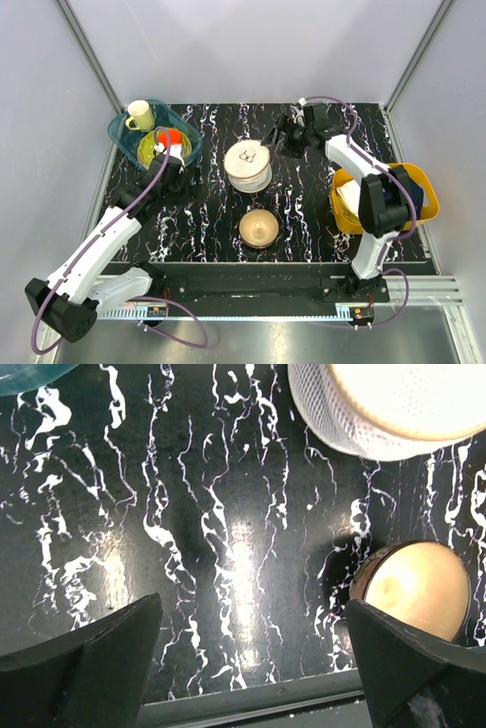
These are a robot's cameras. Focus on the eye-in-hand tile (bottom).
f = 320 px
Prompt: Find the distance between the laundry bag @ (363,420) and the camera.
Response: about 22.8 centimetres

